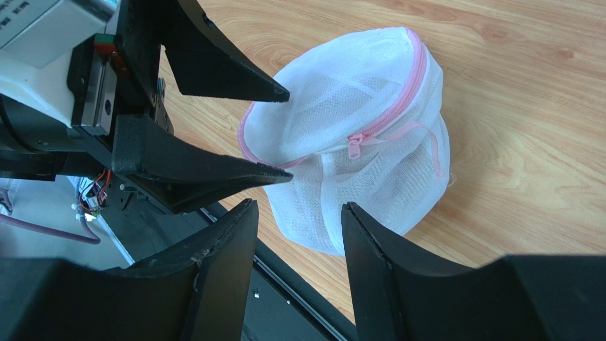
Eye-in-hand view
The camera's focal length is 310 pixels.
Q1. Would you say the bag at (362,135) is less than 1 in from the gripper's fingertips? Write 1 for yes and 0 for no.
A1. 0

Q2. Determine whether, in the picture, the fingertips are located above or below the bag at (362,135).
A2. below

